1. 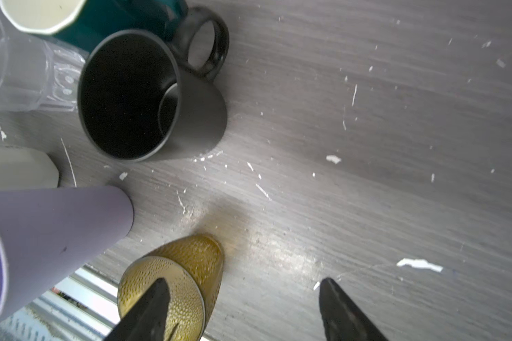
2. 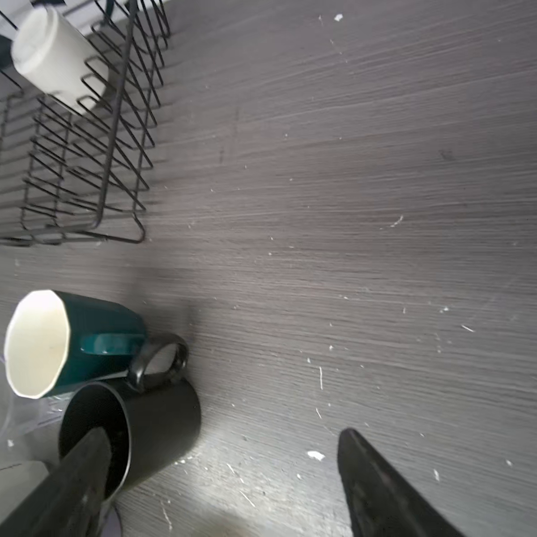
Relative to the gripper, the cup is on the left.
